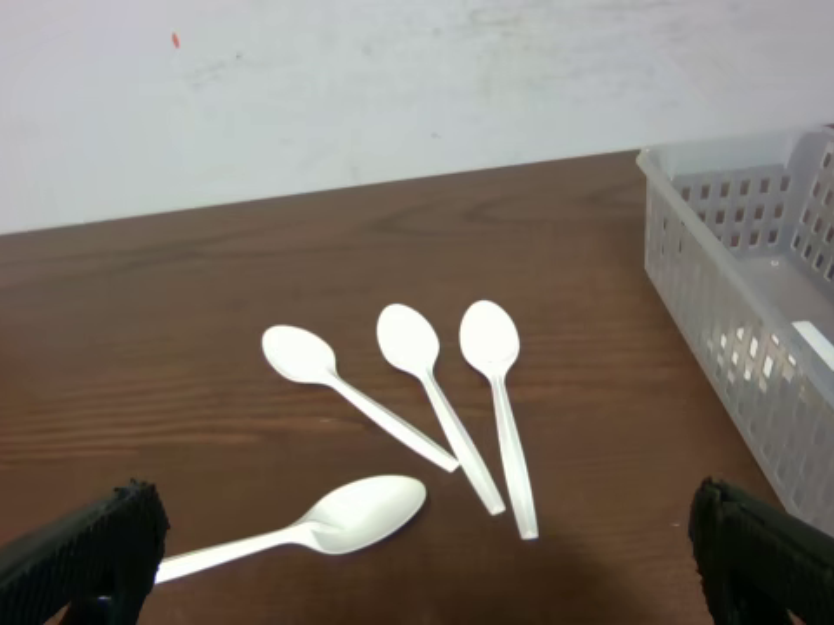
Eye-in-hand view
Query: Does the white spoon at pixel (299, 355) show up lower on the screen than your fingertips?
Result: No.
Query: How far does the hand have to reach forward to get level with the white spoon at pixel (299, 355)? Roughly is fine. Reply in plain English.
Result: The white spoon at pixel (299, 355): 251 mm.
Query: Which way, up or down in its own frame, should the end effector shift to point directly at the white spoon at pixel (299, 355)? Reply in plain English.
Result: Move down.
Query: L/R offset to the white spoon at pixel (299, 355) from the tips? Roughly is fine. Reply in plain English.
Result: 80 mm to the left or so.
